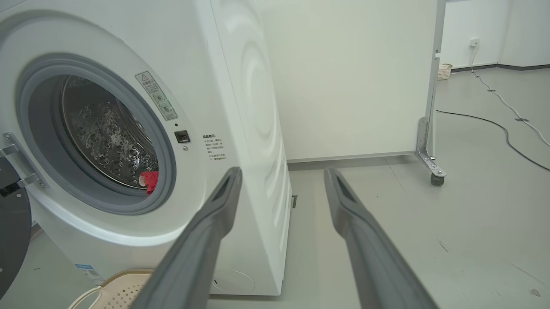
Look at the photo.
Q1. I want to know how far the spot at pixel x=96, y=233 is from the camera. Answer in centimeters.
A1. It's about 44.2cm away.

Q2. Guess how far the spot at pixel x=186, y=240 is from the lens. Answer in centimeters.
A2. Somewhere near 6.4cm.

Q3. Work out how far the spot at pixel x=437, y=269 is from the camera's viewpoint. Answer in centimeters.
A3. 49.1cm from the camera.

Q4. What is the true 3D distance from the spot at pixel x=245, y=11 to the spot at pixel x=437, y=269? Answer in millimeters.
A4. Around 721mm.

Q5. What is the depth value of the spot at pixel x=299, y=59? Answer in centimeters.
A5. That's 73.8cm.

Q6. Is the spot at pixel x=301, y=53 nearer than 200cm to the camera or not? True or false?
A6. True.

